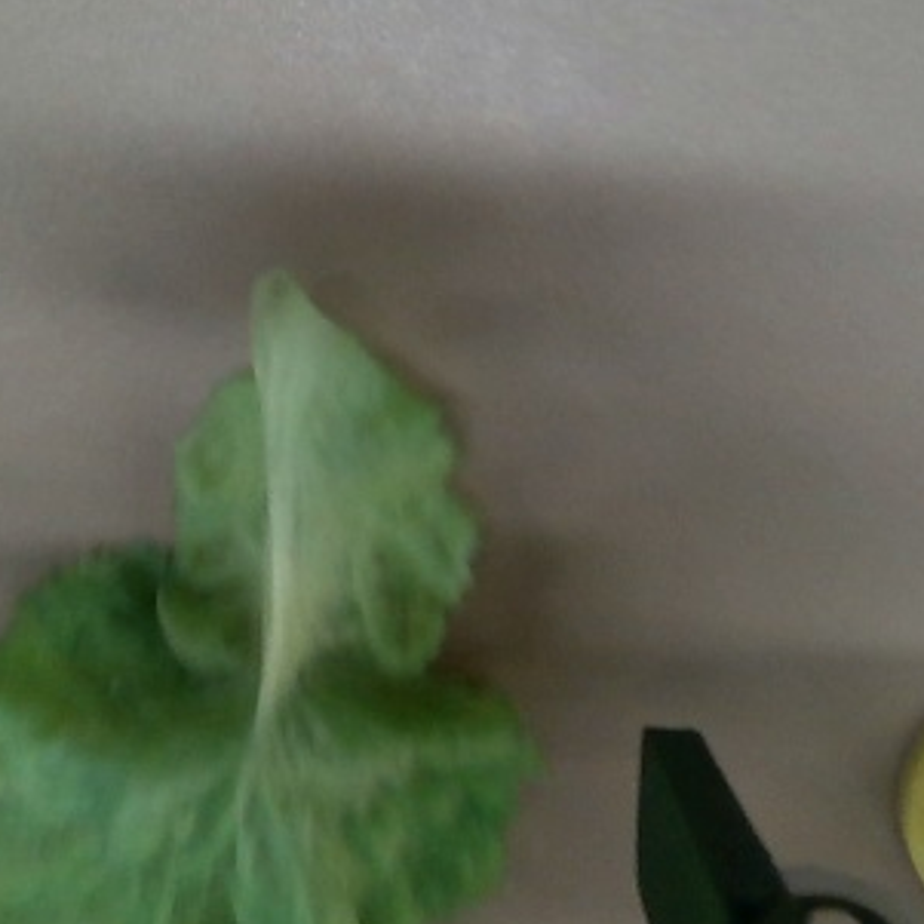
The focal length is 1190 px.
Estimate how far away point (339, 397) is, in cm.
21.2
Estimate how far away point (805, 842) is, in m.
0.25
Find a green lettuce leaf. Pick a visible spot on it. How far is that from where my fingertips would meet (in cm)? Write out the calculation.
Where the fingertips would meet: at (300, 757), depth ~ 16.4 cm
Green lettuce leaf: at (225, 793), depth ~ 23.2 cm
Ahead = object depth - fingertip depth = 23.2 - 16.4 = 6.8 cm
Right of the fingertips ~ -1.9 cm
Down from the fingertips ~ 3.2 cm
Distance = sqrt(ahead**2 + right**2 + down**2) = sqrt(6.8**2 + (-1.9)**2 + 3.2**2) = 7.8 cm
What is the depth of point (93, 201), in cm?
23.0
